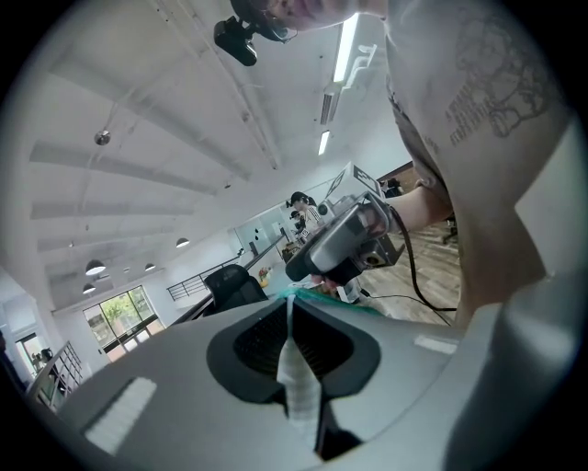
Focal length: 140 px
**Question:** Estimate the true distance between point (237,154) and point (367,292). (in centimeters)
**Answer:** It comes to 441.1 cm.

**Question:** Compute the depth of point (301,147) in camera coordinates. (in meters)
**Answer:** 4.444 m, roughly.

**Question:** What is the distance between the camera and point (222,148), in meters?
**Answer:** 3.020 m.

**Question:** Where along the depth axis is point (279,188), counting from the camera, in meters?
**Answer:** 5.185 m, roughly.

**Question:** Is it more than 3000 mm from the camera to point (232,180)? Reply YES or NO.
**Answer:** YES

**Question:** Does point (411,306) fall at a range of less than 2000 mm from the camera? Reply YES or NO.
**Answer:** YES

